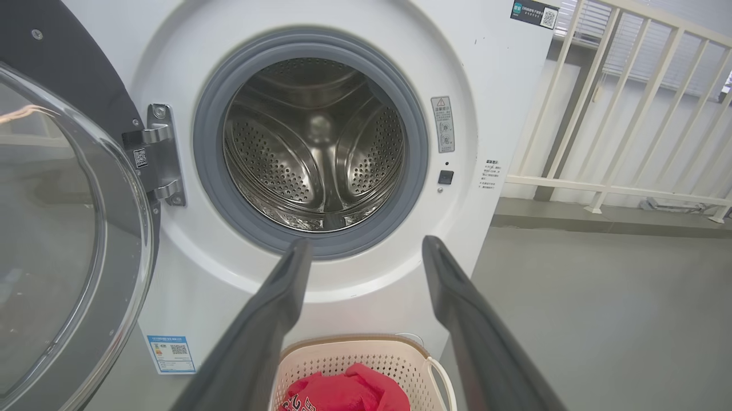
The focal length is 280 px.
**Question:** Work out how far the spot at pixel x=361, y=35 is from the camera's viewpoint. Give it in inches.
**Answer:** 13.5

**Question:** For this image, determine the depth of the drum seen at x=317, y=148. Give it in inches.
**Answer:** 29.9

**Question:** Of the spot at pixel x=371, y=71 and the spot at pixel x=69, y=89, which has the smaller depth?
**Answer:** spot at pixel x=69, y=89

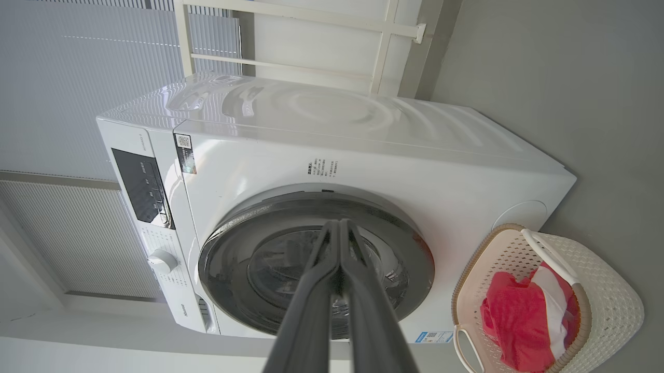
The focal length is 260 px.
**Question:** Work out how far the spot at pixel x=139, y=27 is from the camera's viewpoint. Give it in inches.
**Answer:** 41.4

**Question:** For this image, determine the depth of the spot at pixel x=562, y=223. Give it in inches.
**Answer:** 19.9

**Question:** Of the spot at pixel x=591, y=167 and the spot at pixel x=519, y=323, which has the smaller depth?
**Answer:** spot at pixel x=519, y=323

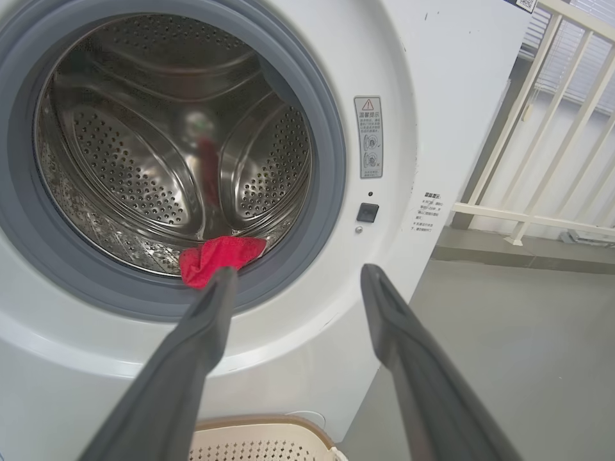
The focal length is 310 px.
**Question:** Work out how far the spot at pixel x=454, y=80 is from the camera's viewpoint. Give it in inches.
**Answer:** 11.8

**Question:** For this image, determine the depth of the red clothes seen at x=220, y=256. Give it in inches.
**Answer:** 15.4

**Question:** Of the spot at pixel x=613, y=120 and the spot at pixel x=439, y=398, which has the smaller depth?
**Answer:** spot at pixel x=439, y=398

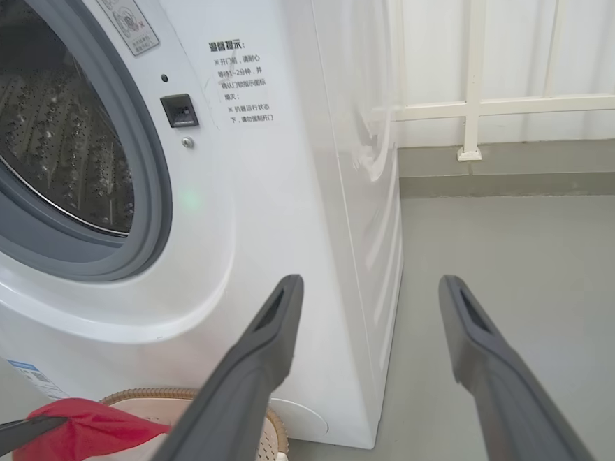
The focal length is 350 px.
**Question:** Work out how far the steel drum seen at x=45, y=118 is from the camera's viewpoint. Give it in inches.
**Answer:** 25.6

**Question:** For this image, determine the depth of the spot at pixel x=508, y=122. Give it in inches.
**Answer:** 44.2

**Question:** Of the spot at pixel x=459, y=8 and the spot at pixel x=146, y=283, which has the smaller depth?
**Answer:** spot at pixel x=146, y=283

